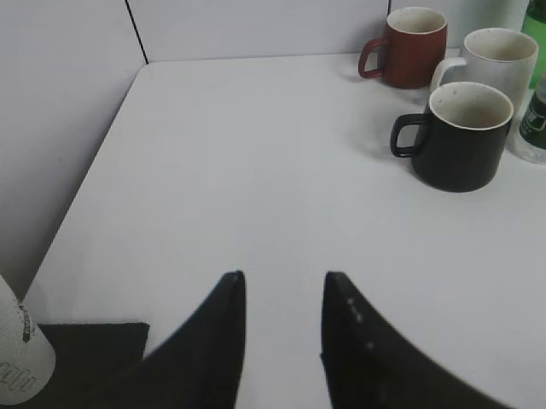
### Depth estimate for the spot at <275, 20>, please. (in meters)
Approximately 0.644 meters.

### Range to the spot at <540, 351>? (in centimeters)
33.3 centimeters, roughly.

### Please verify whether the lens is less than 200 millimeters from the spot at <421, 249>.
no

